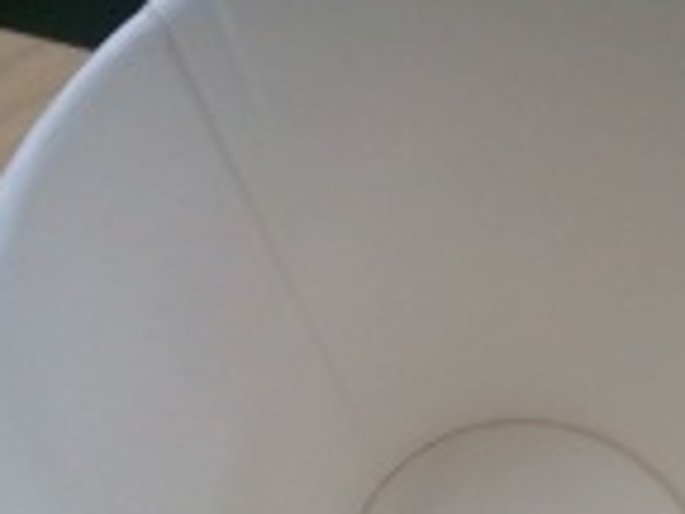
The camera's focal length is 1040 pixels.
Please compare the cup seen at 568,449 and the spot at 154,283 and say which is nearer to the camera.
the spot at 154,283
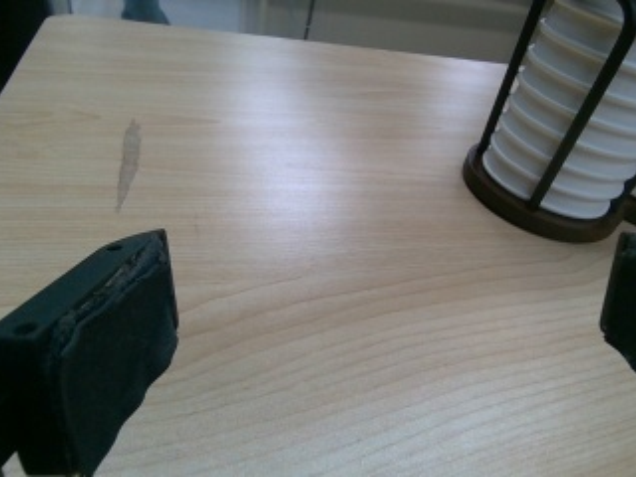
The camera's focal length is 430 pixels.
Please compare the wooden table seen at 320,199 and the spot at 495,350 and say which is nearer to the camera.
the spot at 495,350
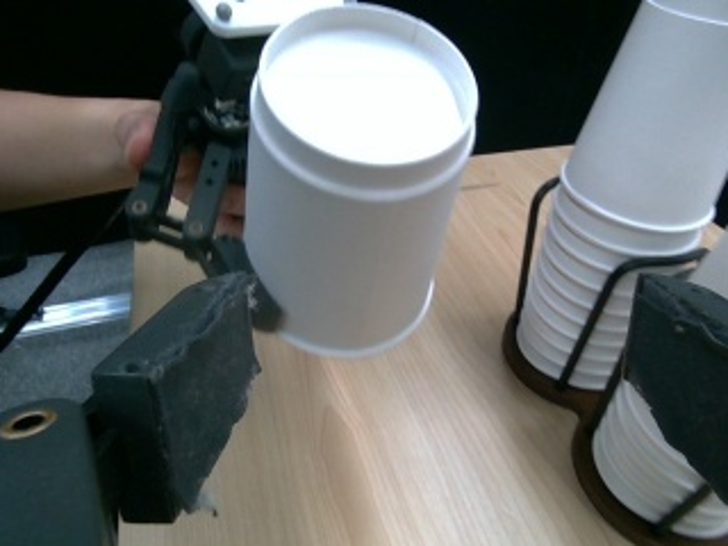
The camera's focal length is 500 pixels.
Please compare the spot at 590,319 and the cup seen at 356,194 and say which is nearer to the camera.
the cup seen at 356,194
